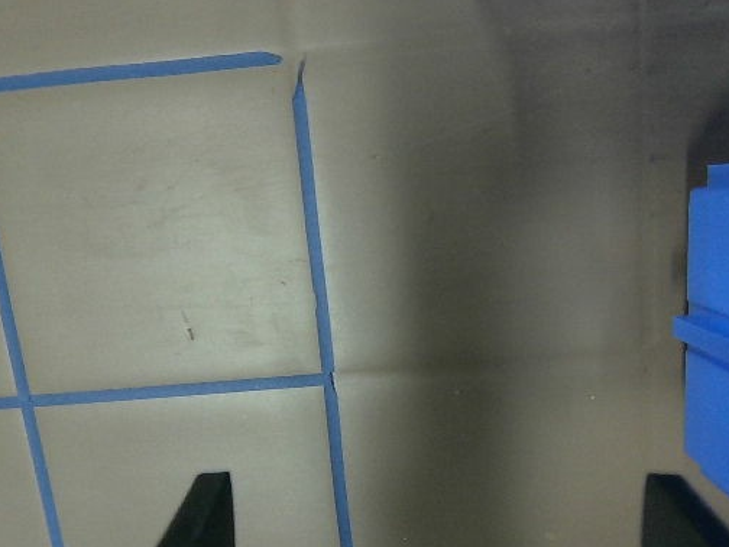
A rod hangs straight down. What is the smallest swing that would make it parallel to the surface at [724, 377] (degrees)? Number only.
1
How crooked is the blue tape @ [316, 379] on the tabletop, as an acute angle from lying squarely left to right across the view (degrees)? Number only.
5
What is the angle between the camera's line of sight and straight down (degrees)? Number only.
13
